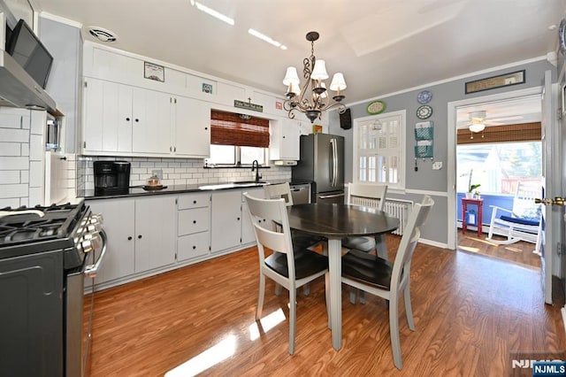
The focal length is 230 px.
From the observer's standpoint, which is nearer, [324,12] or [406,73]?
[324,12]

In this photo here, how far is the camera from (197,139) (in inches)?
123

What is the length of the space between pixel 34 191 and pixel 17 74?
0.84m

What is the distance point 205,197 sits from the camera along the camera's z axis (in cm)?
284

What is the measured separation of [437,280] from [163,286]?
9.23 feet

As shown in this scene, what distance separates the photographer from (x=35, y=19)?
190 centimetres

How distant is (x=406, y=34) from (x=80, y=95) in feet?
10.6

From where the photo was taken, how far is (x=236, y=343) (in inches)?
60.7

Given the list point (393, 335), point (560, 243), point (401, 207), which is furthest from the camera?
point (401, 207)

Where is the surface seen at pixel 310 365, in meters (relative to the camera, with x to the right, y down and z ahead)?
(0.16, 1.04, 1.36)

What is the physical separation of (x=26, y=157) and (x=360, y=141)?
445 centimetres

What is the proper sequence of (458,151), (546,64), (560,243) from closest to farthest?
1. (560,243)
2. (546,64)
3. (458,151)

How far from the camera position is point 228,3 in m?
1.86

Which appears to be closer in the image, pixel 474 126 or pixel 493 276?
pixel 493 276

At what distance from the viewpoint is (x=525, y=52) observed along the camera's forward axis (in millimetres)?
2611

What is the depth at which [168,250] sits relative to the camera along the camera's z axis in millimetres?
2566

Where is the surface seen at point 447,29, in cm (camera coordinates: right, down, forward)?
(154, -149, 216)

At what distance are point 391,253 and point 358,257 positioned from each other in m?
1.69

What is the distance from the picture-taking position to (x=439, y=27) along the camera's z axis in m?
2.13

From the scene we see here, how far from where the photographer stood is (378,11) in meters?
1.92

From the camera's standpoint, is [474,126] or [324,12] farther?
[474,126]

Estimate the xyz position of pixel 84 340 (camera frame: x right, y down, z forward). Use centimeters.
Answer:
(-88, 67, 102)

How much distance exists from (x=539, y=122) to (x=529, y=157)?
73 centimetres
